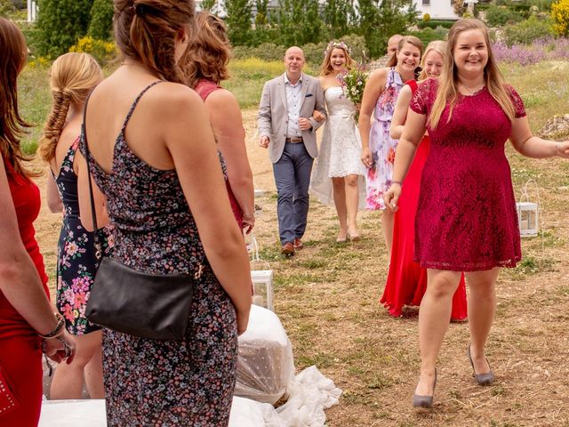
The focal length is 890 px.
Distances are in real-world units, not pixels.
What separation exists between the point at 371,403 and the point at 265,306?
1252 millimetres

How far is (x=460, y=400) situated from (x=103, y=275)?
2947 mm

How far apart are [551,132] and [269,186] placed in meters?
5.26

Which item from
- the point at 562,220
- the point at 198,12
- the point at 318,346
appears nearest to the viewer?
the point at 198,12

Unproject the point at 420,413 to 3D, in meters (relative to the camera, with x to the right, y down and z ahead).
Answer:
(0.74, 1.09, 4.85)

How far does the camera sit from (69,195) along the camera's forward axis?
13.5 ft

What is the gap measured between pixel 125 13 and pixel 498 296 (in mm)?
5249

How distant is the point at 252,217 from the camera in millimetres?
4391

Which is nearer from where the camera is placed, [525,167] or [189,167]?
[189,167]

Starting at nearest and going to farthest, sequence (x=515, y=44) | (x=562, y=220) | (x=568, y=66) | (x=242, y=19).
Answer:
(x=562, y=220)
(x=568, y=66)
(x=515, y=44)
(x=242, y=19)

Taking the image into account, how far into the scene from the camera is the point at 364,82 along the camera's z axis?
9.34m

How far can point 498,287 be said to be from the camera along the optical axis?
7348 mm

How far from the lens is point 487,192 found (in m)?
4.77

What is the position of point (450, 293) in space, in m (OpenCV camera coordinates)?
(0.89, 0.43, 4.79)

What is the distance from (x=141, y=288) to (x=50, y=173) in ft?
6.91

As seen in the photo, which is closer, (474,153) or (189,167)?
(189,167)

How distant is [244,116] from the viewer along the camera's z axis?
22500 millimetres

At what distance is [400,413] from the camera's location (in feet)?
16.0

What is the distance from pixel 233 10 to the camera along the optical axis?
48969 mm

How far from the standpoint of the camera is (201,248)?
97.7 inches

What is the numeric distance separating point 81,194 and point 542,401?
9.13 feet

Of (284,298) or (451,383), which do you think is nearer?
(451,383)

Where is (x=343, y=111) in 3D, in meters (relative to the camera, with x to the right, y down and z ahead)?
(0.66, -1.13, 9.91)
